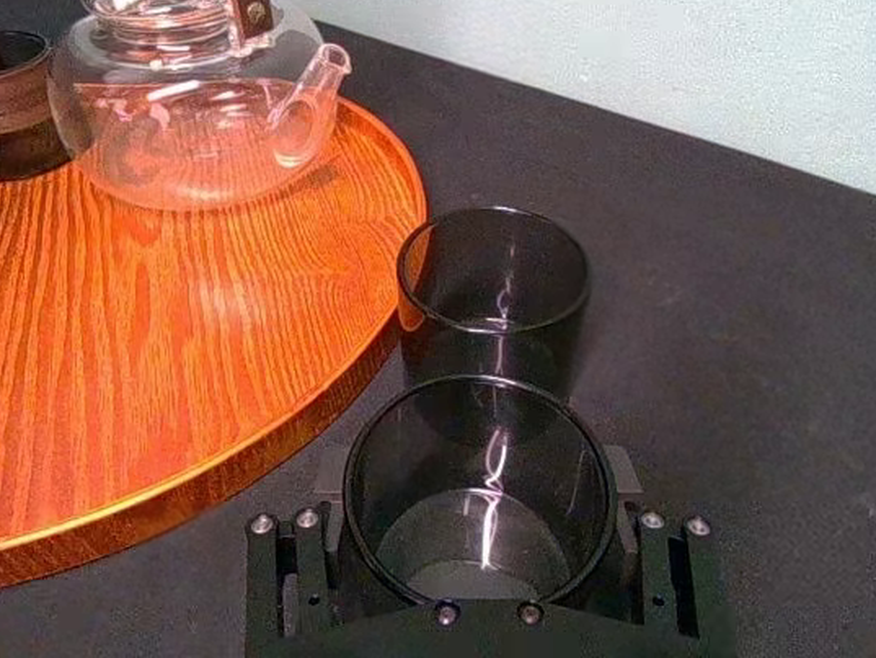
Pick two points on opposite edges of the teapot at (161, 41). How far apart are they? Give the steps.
Real size ≈ 12.5 cm
Edges: (62, 41), (322, 41)
Size in the image = 322 − 62 = 260 px
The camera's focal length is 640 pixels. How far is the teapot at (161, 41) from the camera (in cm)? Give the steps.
Depth = focal length × real size ÷ size in the image = 640 × 12.5 ÷ 260 = 30.8 cm
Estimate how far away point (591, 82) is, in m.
0.431
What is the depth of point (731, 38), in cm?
36.2
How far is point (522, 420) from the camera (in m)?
0.185
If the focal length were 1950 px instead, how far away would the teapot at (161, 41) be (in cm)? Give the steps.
Depth = focal length × real size ÷ size in the image = 1950 × 12.5 ÷ 260 = 93.8 cm
